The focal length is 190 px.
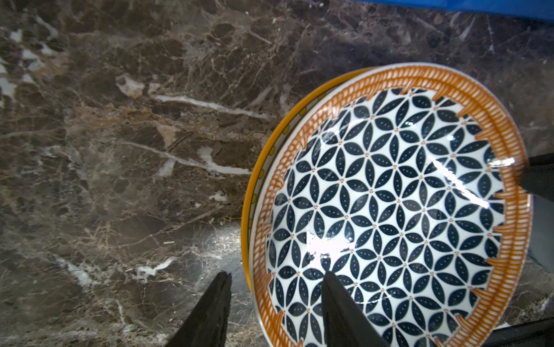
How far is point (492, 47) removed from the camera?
0.186m

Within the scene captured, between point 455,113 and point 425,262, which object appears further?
point 425,262

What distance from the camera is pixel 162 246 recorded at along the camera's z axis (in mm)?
148

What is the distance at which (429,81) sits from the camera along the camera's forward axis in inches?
4.60

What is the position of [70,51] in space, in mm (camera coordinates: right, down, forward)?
(-130, -73, 123)

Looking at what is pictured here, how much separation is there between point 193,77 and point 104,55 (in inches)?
2.19

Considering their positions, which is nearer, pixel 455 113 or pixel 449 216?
pixel 455 113

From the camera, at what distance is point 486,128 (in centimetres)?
13.3

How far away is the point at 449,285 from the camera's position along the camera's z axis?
161mm

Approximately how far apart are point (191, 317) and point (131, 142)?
0.120 m

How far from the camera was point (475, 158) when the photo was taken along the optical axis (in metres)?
0.145

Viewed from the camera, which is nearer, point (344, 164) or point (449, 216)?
point (344, 164)

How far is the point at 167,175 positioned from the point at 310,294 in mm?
131

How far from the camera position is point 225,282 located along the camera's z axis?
0.086 m

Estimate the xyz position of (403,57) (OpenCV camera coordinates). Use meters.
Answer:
(0.113, -0.095, 0.169)

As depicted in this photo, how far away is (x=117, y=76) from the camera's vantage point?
0.426 feet

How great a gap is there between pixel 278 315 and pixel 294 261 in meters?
0.031
